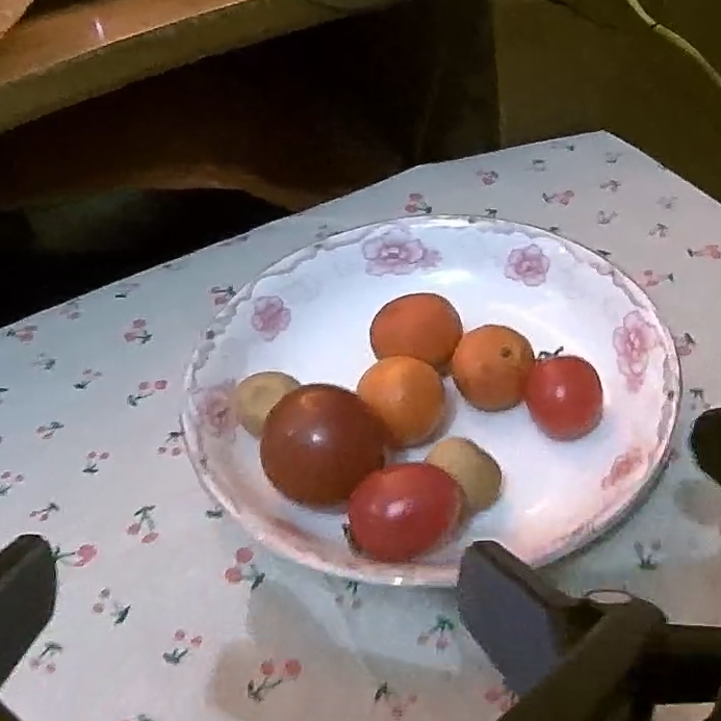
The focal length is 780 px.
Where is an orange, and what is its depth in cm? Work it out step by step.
Location: (494, 359)
Edge pixels: (475, 406), (506, 326)
Apparent size = √((506 - 475)² + (406 - 326)²) = 86 px
Real size ≈ 3.1 cm
Depth = focal length · real size / apparent size = 780 · 3.1 / 86 = 28.1 cm
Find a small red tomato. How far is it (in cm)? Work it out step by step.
Location: (402, 510)
Edge pixels: (348, 512), (461, 512)
Apparent size = 461 - 348 = 113 px
Real size ≈ 3.4 cm
Depth = focal length · real size / apparent size = 780 · 3.4 / 113 = 23.5 cm
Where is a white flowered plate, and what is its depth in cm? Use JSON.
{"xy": [303, 317], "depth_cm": 32.4}
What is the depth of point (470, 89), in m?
0.42
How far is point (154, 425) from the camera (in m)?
0.32
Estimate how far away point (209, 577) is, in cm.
26.0
